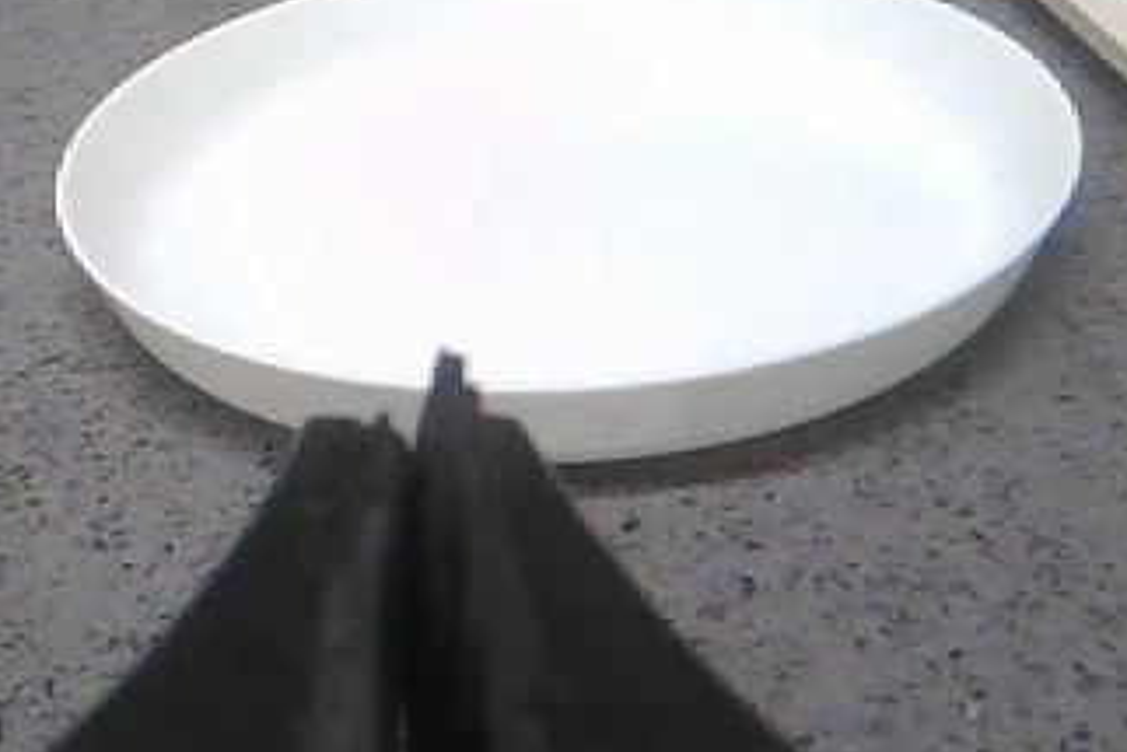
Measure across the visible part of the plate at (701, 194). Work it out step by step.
Physical size: about 17.2 cm
Opposite edges: (57, 204), (1062, 204)
Size in pixels = 1062 - 57 = 1005 px
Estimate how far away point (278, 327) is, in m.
0.295
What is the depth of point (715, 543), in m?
0.238
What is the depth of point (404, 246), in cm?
31.9
